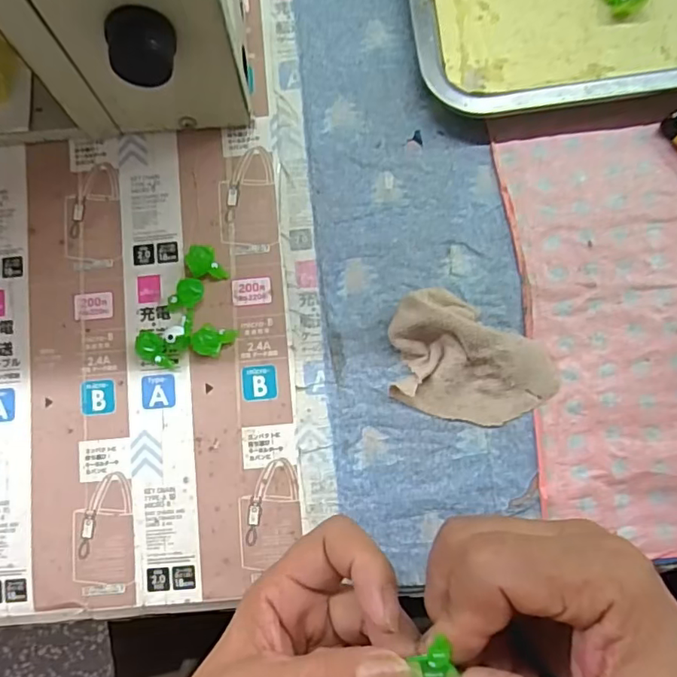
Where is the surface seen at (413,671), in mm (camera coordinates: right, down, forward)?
(27, 121, 187)

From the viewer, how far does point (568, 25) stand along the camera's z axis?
1.159ft

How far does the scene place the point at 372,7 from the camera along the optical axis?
1.187ft

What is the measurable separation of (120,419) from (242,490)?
8.4 cm

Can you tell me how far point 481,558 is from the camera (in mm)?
181

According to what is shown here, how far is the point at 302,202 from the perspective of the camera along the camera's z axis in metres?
0.338

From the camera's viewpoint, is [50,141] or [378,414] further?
[50,141]

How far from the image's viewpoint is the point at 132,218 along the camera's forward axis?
1.107ft

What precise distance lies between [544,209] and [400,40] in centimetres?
13.9

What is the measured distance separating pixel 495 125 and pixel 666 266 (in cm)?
13.1

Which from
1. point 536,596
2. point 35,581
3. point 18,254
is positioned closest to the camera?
point 536,596

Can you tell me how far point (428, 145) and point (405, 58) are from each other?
57 mm

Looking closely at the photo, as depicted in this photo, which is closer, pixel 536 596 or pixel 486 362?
pixel 536 596

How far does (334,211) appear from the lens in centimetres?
33.6

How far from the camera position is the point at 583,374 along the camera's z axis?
0.314 m

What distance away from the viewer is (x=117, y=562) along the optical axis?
11.55 inches

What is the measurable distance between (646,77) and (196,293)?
0.929 ft

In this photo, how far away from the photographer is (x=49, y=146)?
34.7 centimetres

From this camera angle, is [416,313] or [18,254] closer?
[416,313]

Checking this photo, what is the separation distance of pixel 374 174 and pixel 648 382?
20.0 centimetres

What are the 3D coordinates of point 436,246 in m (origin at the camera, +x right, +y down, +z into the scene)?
(0.058, -0.053, 0.329)

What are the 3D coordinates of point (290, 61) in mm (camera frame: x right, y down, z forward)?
(-31, -172, 355)

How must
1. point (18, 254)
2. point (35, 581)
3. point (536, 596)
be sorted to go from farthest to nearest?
point (18, 254)
point (35, 581)
point (536, 596)
